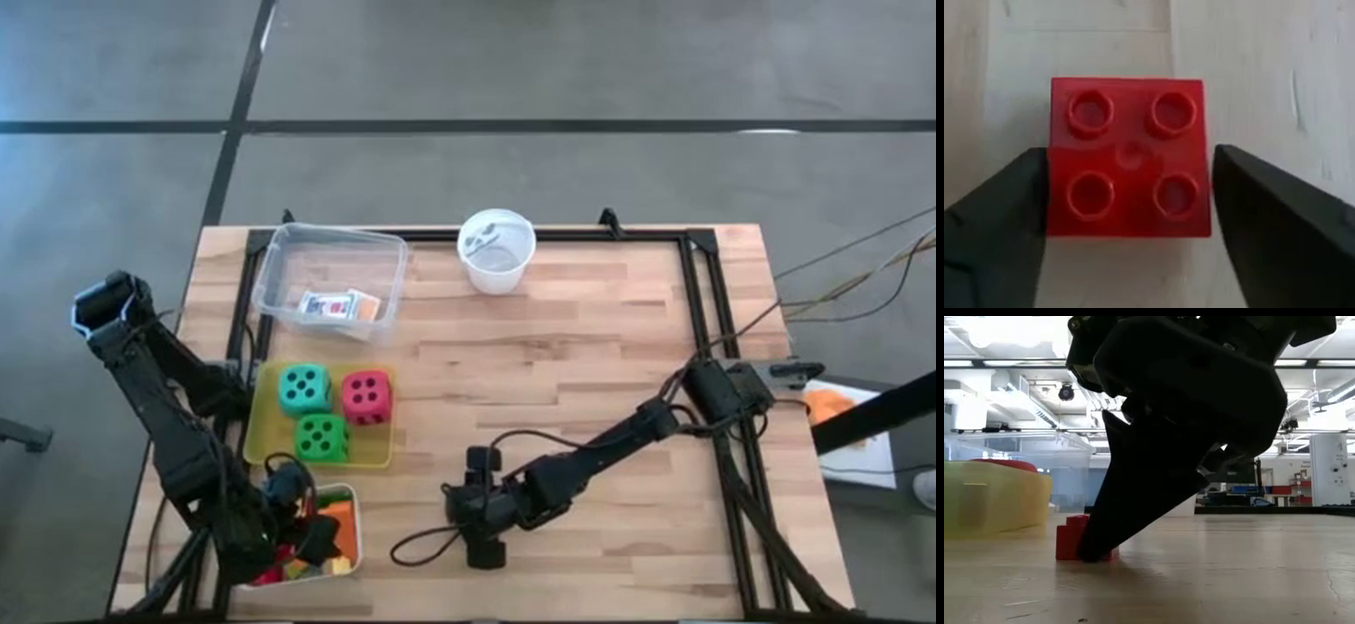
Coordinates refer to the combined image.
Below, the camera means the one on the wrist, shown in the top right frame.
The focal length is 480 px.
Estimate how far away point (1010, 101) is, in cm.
11.1
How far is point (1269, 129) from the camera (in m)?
0.113
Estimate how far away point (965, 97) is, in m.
0.111
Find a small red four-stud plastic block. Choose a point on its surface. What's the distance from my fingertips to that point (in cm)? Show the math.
Where the fingertips would meet: at (1141, 174), depth ≈ 10.9 cm
Small red four-stud plastic block: at (1129, 157), depth ≈ 9.0 cm
Ahead = object depth − fingertip depth = 9.0 − 10.9 = -1.9 cm
Right of the fingertips ≈ -0.4 cm
Down from the fingertips ≈ -0.6 cm
Total distance = √(ahead² + right² + down²) = √((-1.9)² + (-0.4)² + (-0.6)²) = 2.0 cm
